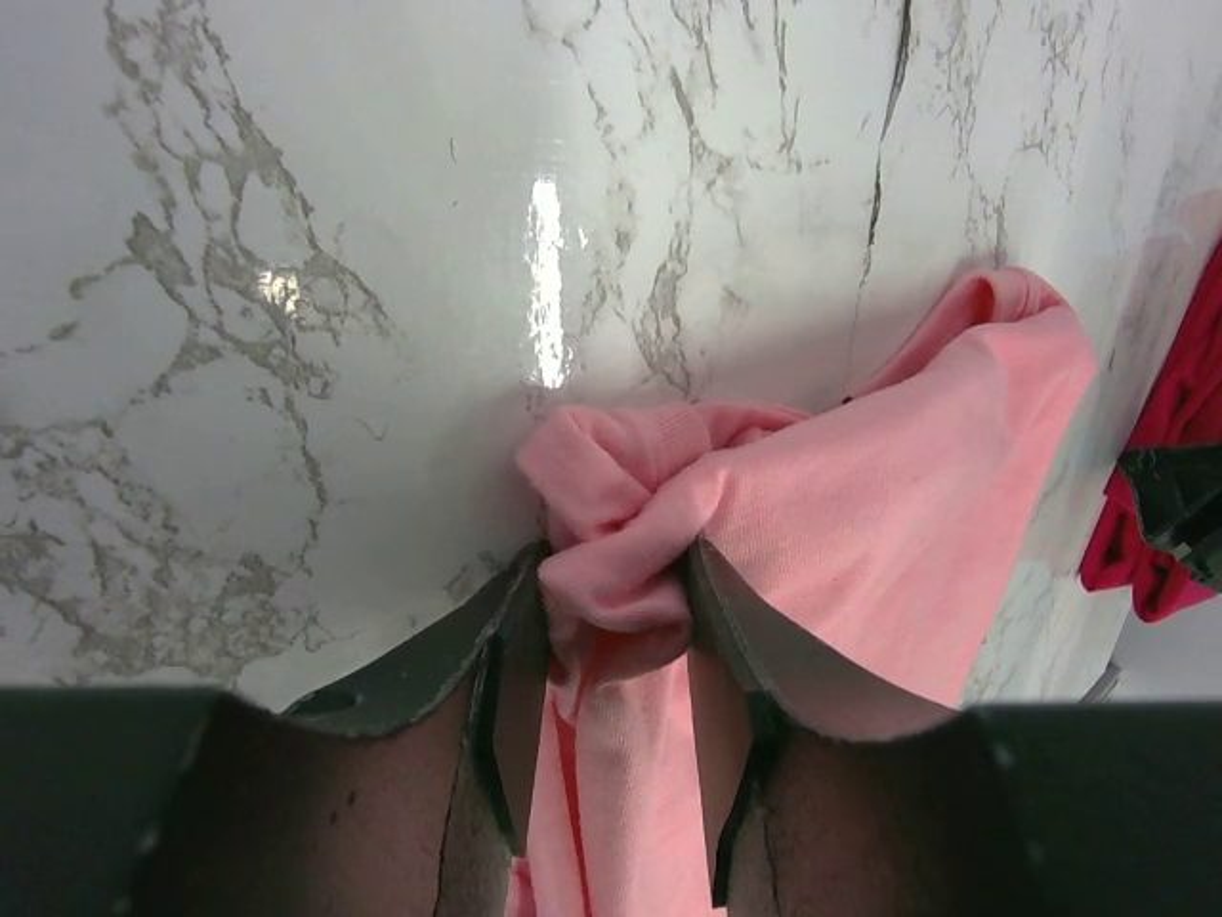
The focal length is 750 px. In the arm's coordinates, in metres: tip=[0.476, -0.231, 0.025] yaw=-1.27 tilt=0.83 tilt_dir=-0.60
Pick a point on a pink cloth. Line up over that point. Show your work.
Pink cloth: pixel (875, 514)
Spot straight below the gripper: (613, 555)
Error right in the image ~ 0.062 m
Error up in the image ~ -0.003 m
Image right, in the arm's axes = (cos(yaw), sin(yaw)) = (cos(-1.27), sin(-1.27)) = (0.296, -0.955)
Image up, in the arm's axes = (-sin(yaw), cos(yaw)) = (0.955, 0.296)
Move = error right * image right + error up * image up = 0.062 * (0.296, -0.955) + (-0.003) * (0.955, 0.296) = (0.015, -0.060) m
Goal = tip + move = (0.476, -0.231) + (0.015, -0.060) = (0.491, -0.291) m
Distance to move = sqrt(0.015**2 + (-0.060)**2) = 0.062 m
Lined up to begin with (within 0.02 m)? 0.062 >= 0.02, so no
